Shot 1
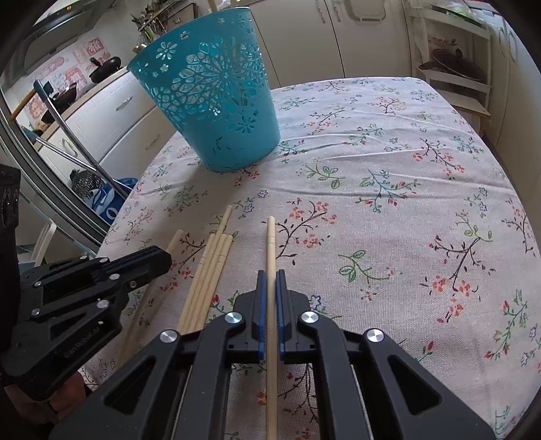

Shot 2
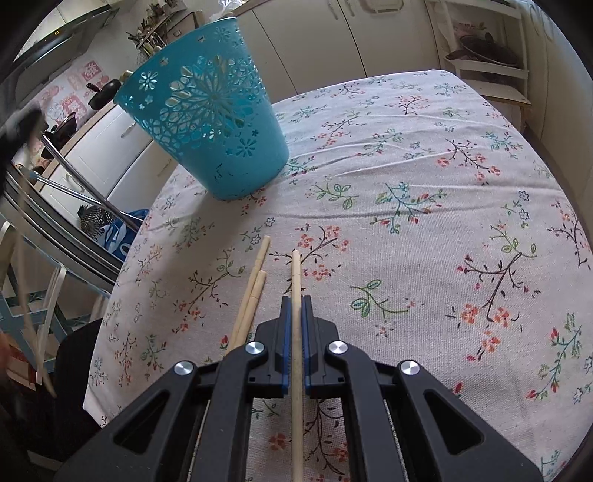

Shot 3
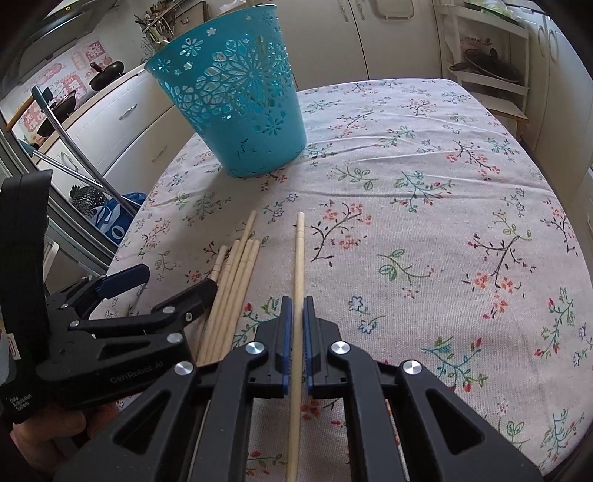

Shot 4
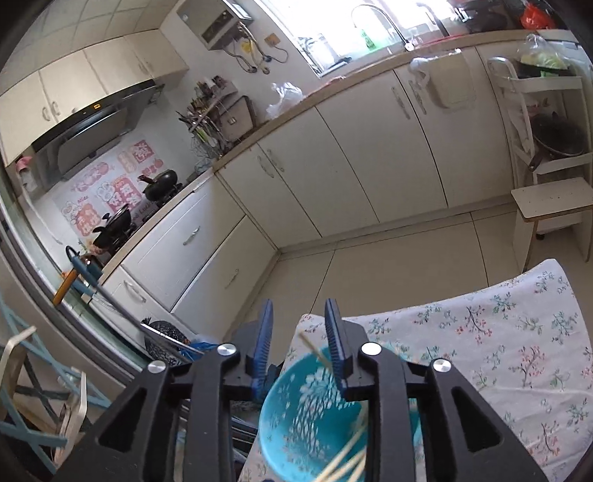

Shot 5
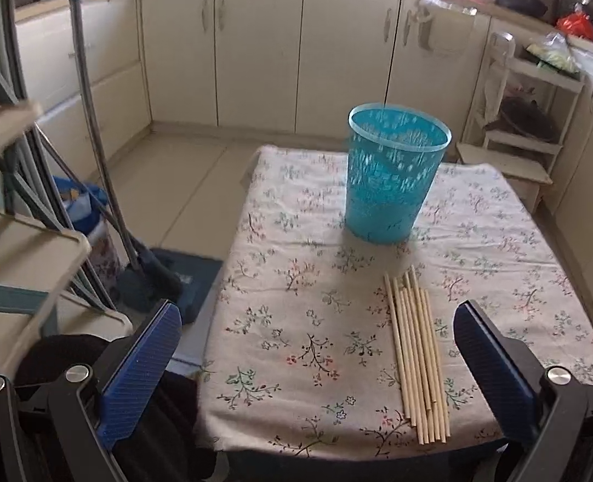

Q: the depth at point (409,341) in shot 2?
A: 3.8 in.
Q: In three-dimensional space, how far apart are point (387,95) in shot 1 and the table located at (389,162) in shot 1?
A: 6.5 in.
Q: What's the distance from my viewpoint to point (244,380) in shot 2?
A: 2.5 in.
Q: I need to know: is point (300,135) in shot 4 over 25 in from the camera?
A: Yep.
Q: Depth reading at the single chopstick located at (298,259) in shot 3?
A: 5.8 in.
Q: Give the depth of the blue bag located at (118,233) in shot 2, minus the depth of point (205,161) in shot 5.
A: -33.3 in.
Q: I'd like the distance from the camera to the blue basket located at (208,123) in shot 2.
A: 5.9 in.
